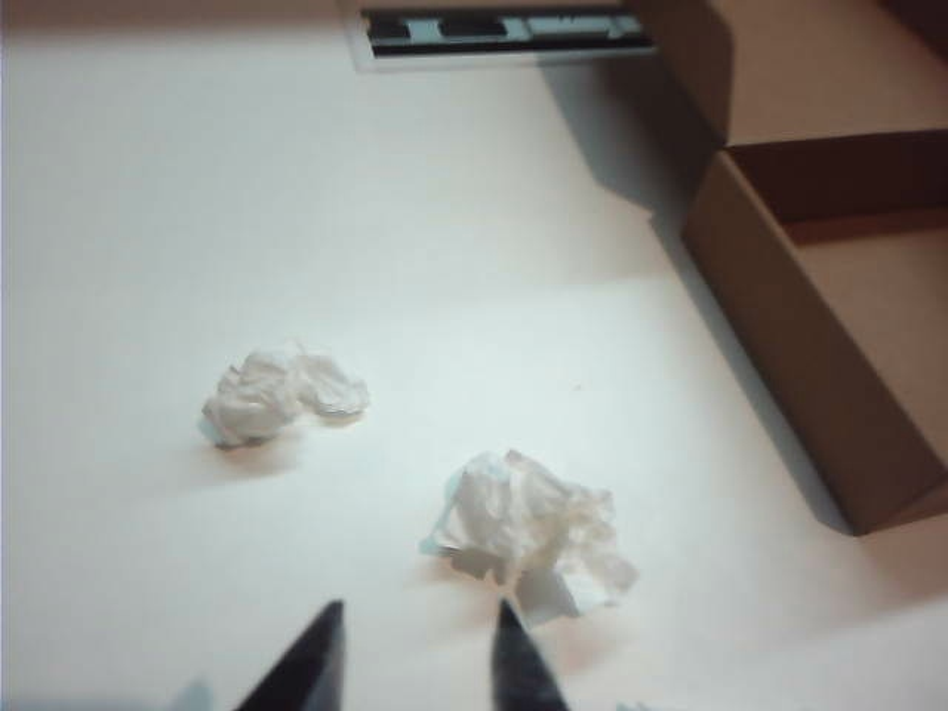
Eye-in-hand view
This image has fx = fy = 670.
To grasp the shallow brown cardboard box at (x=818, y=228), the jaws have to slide right.
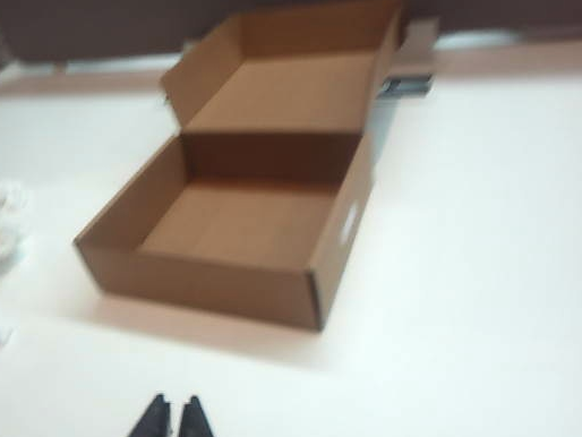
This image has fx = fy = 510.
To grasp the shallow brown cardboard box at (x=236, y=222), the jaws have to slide right.
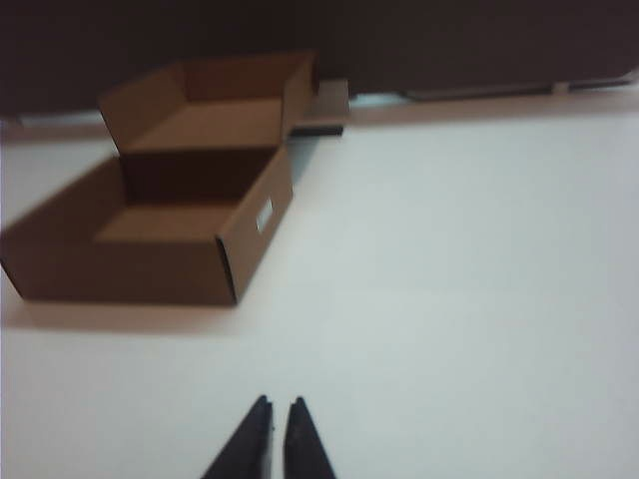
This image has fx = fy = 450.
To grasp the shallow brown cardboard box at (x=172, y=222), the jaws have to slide left.
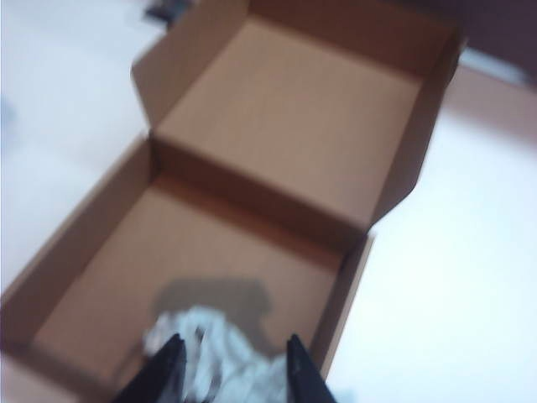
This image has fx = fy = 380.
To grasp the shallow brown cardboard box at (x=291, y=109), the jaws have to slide right.
